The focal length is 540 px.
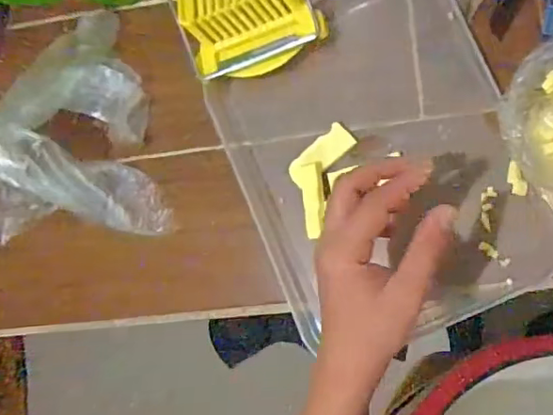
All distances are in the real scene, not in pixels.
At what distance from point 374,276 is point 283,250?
0.606 ft

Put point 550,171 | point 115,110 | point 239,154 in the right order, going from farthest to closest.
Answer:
point 115,110 → point 239,154 → point 550,171

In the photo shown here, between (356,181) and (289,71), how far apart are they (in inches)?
8.31

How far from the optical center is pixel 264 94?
1.697 feet

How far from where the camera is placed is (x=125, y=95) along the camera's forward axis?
57.3cm

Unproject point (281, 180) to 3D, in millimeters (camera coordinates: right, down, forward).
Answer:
(8, -26, 518)

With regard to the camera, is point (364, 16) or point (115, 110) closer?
point (364, 16)

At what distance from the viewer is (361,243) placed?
0.33 meters

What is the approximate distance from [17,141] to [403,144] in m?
0.33

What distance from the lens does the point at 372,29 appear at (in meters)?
0.49

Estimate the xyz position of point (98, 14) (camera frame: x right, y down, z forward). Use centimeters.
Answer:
(-16.1, -18.4, 57.2)

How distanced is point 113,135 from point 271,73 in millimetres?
158

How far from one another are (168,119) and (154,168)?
0.172 feet

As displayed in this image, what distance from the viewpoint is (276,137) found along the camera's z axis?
0.53 m

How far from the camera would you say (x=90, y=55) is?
1.888 ft

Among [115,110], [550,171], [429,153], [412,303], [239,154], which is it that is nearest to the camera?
[412,303]

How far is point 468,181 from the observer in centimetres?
44.8

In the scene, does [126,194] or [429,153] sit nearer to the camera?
[429,153]

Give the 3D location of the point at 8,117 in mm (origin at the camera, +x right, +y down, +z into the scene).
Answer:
(-219, -78, 536)

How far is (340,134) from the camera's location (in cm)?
49.2

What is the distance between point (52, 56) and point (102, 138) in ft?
0.29

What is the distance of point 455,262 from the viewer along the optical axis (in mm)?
445
